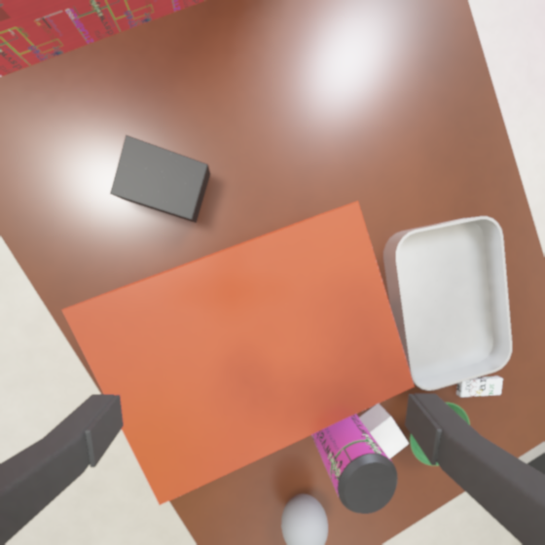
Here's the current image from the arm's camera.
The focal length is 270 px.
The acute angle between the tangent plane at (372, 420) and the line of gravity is 0°.
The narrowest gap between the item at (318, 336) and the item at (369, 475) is 0.8 centimeters.
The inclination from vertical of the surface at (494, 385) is 90°.
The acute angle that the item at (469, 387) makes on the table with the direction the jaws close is 1°.
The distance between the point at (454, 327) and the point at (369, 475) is 24.5 centimeters.
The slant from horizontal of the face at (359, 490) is 0°.
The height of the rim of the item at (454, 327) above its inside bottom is 2.3 centimeters.
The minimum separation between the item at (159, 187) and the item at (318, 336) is 3.8 centimeters.
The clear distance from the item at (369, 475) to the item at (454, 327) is 9.2 centimeters.
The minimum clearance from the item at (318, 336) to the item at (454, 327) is 4.3 centimeters.
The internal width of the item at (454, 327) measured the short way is 14.2 centimeters.
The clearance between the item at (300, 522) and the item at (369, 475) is 9.2 centimeters.
